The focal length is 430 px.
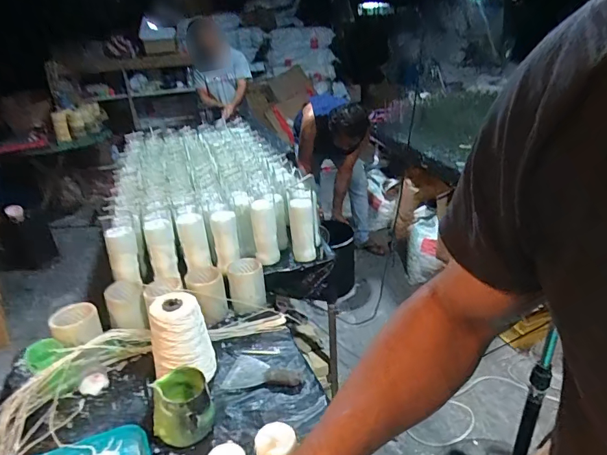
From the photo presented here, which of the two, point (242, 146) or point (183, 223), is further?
point (242, 146)

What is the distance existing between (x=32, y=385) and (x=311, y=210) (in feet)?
2.391

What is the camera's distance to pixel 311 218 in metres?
1.177

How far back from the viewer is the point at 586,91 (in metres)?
0.208

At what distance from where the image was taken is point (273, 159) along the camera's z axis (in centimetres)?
150.4

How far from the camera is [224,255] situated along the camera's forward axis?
114.0 cm

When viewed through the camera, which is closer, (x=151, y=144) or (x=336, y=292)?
(x=151, y=144)

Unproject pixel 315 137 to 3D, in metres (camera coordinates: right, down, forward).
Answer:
(0.066, -0.491, 2.340)

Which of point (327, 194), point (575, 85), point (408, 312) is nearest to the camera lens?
point (575, 85)

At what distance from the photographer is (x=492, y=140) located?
0.953ft

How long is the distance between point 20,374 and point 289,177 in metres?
0.864

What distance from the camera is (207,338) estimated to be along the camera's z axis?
2.862 feet

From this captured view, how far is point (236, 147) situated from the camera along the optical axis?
1694 mm

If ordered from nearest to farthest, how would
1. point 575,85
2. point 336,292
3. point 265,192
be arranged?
point 575,85 → point 265,192 → point 336,292

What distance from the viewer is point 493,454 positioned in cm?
149.7

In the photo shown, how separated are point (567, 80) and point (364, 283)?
225.9 centimetres

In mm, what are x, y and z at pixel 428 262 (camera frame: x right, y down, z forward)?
(726, 201, 2476)

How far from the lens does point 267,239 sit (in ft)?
3.934

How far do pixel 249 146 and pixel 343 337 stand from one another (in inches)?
38.96

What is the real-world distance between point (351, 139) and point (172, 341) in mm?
2034

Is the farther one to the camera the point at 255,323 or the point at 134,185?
the point at 134,185

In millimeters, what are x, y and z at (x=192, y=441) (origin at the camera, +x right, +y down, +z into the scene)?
(-192, 371, 744)

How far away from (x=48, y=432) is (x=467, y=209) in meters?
0.852
